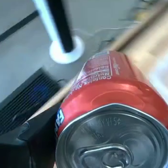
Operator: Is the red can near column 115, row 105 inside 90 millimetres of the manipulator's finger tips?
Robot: Yes.
